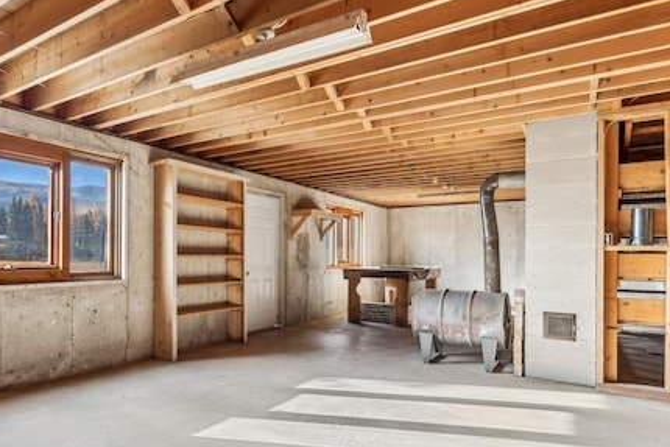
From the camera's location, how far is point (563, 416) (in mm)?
3423

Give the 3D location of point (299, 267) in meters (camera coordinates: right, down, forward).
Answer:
(-0.65, 0.78, 7.86)

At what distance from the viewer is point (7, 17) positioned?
261cm

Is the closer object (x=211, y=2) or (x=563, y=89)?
(x=211, y=2)

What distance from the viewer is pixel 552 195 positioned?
177 inches

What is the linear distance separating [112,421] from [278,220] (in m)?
4.72

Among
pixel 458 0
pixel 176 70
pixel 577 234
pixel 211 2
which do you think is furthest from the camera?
pixel 577 234

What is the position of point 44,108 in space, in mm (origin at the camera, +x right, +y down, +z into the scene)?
(-2542, -1007, 3670)

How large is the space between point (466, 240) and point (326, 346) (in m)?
6.01

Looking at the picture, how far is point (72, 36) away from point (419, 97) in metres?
2.53

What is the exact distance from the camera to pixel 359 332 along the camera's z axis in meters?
6.85

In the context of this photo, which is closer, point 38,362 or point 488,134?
point 38,362

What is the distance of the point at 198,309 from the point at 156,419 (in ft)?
8.08

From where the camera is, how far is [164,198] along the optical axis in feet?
15.8

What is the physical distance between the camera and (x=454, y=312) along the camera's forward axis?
4.95m

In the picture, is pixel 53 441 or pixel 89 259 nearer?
pixel 53 441

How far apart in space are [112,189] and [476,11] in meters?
3.73

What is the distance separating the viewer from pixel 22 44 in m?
2.52

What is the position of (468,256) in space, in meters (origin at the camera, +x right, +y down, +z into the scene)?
(2.94, 0.77, 10.72)

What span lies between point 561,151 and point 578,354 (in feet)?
6.04

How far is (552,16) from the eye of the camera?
274 cm

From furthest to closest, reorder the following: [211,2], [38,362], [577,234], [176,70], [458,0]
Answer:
[577,234], [38,362], [176,70], [458,0], [211,2]

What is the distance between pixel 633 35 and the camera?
3.06 meters
